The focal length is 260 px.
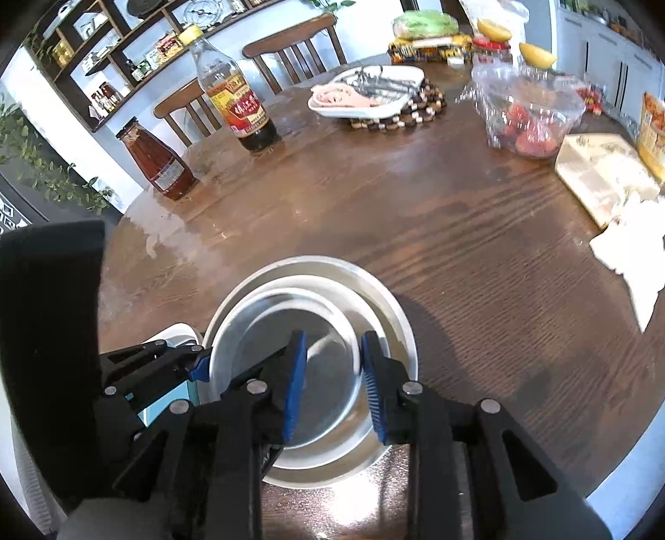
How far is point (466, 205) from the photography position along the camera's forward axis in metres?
0.212

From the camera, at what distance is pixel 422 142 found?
0.889 feet

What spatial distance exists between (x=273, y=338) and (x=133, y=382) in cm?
8.7

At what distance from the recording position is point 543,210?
0.180 meters

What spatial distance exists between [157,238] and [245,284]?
13.07 inches

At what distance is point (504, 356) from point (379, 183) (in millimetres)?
202

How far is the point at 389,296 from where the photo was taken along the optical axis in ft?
0.441

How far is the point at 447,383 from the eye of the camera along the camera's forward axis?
0.498ft

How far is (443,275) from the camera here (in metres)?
0.190

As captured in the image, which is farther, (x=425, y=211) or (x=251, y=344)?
(x=425, y=211)

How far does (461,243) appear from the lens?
19.6 cm

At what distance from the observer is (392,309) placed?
0.429ft

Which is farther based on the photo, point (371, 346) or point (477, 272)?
point (477, 272)

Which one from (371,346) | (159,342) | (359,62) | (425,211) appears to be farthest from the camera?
(359,62)

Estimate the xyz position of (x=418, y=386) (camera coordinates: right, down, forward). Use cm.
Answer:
(2.9, 3.9, 7.9)

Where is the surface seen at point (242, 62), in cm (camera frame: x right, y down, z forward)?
(-44.9, -102.5, 92.4)

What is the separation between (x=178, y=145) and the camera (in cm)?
117.6

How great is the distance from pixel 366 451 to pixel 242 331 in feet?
0.316

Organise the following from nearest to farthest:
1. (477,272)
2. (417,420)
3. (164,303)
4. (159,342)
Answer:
(417,420)
(159,342)
(477,272)
(164,303)

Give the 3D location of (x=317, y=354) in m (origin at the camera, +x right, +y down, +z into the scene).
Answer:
(-0.008, 0.046, 0.137)

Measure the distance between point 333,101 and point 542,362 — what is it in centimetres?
36.6

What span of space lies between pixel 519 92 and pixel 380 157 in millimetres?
196
